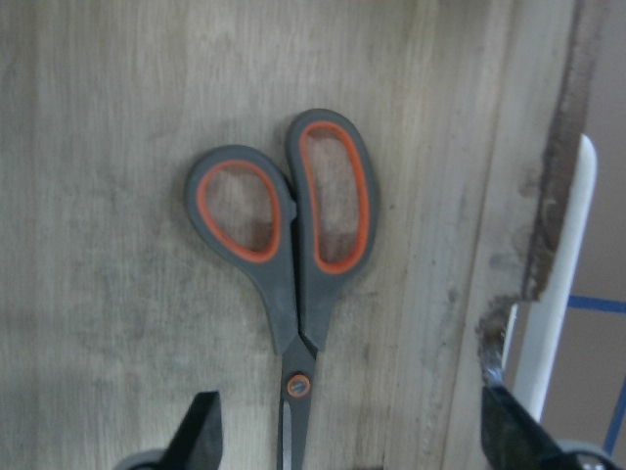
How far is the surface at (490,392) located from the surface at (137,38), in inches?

6.7 in

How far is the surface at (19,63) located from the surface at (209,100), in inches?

2.6 in

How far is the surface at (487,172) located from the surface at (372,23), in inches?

3.0 in

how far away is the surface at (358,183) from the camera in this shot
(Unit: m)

0.197 m

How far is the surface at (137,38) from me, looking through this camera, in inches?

6.5 in

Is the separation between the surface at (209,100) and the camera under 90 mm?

no

